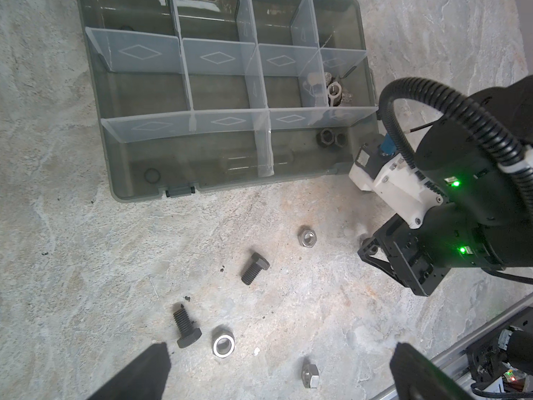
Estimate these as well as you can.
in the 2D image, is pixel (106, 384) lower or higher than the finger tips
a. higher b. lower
b

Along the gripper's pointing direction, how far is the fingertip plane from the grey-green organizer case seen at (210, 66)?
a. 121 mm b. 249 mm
b

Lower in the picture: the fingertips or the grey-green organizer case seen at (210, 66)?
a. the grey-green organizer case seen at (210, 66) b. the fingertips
b

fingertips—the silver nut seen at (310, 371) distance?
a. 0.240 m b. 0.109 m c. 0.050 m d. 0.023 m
a

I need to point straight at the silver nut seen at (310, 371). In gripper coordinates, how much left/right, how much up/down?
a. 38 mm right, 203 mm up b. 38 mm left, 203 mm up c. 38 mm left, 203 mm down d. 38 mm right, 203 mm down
d

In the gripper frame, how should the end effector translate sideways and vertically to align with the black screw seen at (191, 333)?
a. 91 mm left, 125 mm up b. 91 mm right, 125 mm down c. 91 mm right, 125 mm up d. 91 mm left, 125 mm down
d

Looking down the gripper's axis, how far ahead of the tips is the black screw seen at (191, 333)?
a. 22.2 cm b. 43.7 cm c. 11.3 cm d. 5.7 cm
c

